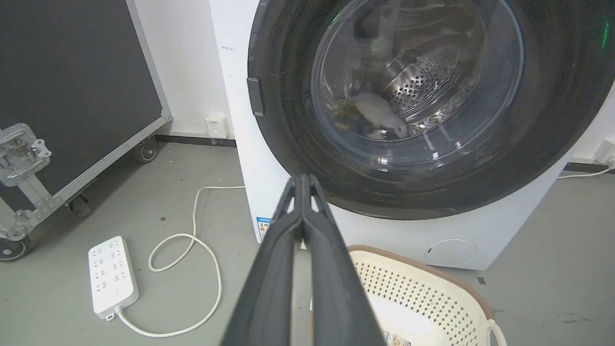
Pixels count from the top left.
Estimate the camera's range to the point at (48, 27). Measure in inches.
23.3 inches

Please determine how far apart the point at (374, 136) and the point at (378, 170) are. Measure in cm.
6.7 centimeters

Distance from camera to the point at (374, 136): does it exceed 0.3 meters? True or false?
True

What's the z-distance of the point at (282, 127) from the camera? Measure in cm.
40.6 centimeters

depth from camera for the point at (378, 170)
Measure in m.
0.438 meters

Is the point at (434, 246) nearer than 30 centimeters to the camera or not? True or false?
False

